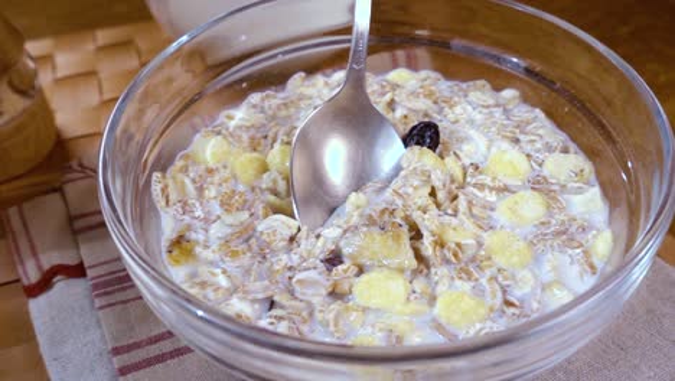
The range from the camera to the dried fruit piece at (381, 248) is 13.6 in.
